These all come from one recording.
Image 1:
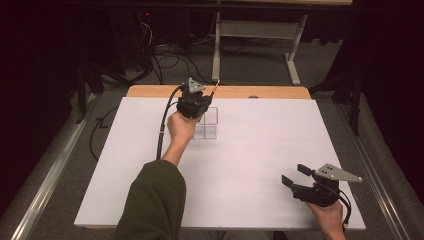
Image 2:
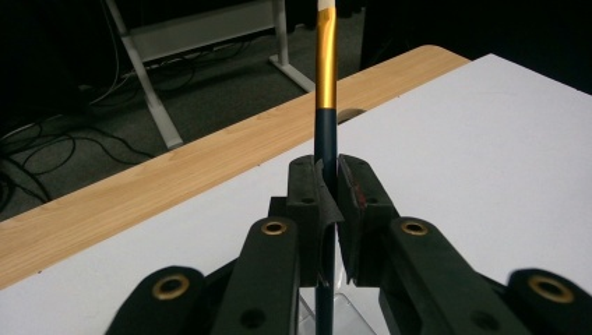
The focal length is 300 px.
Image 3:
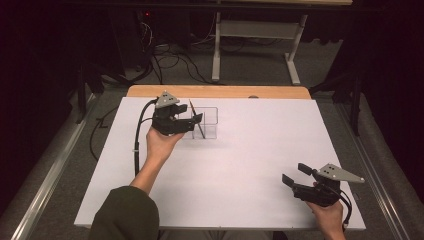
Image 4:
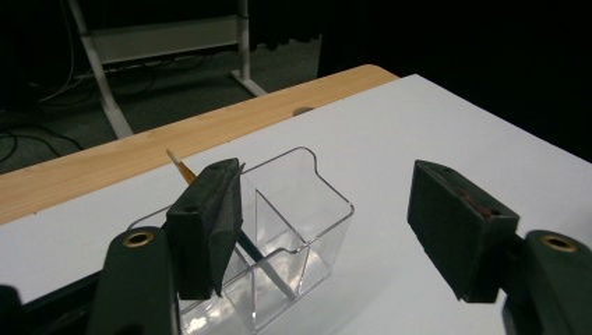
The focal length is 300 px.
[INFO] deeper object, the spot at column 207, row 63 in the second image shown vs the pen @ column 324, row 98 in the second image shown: The spot at column 207, row 63 in the second image shown.
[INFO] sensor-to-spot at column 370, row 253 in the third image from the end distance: 3.1 in.
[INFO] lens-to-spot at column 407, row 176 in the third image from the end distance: 11.8 in.
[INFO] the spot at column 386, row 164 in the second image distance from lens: 12.3 in.
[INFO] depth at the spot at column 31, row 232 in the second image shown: 11.5 in.
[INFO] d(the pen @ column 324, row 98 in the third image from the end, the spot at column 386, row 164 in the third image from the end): 9.3 in.
